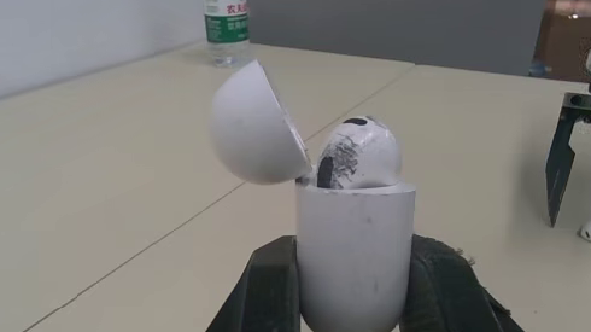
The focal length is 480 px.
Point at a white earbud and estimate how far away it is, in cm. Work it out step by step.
Pixel: (361, 157)
Edges: (322, 153), (399, 153)
Span in the image = 399 - 322 = 77 px
Real span ~ 1.3 cm
Distance from the camera = focal length * real span / span in the image = 480 * 1.3 / 77 = 8.1 cm
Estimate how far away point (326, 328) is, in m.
0.081
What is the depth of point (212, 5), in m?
0.654
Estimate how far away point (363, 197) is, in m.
0.071
